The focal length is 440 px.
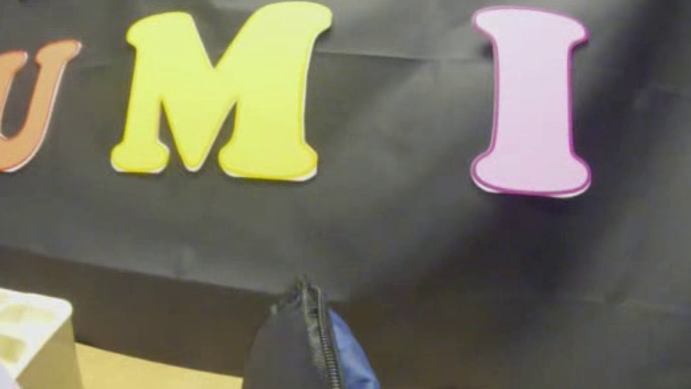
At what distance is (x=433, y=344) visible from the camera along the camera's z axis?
602mm

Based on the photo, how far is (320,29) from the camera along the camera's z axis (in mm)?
628

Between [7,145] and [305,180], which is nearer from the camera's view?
[305,180]

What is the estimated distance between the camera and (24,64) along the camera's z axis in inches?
28.34

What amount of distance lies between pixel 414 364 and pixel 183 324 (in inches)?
14.82

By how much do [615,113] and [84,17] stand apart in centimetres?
96.3

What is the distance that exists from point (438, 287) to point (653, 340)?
14.34 inches

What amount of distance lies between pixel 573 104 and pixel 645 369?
47.4 cm

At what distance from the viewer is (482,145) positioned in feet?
1.868

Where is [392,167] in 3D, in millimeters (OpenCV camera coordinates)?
(63, -44, 593)

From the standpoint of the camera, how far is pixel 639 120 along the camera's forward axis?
0.529 meters

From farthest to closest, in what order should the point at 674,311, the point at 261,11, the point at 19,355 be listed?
the point at 261,11 → the point at 674,311 → the point at 19,355

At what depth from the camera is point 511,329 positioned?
578 millimetres

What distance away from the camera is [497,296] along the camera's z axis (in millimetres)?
576

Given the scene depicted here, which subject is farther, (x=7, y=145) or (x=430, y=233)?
(x=7, y=145)

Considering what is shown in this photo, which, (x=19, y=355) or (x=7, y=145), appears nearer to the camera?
(x=19, y=355)

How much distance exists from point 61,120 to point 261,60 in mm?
407

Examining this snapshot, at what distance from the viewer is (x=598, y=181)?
1.771 feet

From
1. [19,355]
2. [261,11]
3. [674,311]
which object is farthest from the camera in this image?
[261,11]

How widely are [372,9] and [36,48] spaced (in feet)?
2.319

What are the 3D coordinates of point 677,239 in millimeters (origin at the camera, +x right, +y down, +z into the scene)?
(491, 48, 512)

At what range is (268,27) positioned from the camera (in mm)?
640

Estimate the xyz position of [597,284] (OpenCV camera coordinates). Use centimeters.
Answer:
(36.3, 13.1, 54.2)
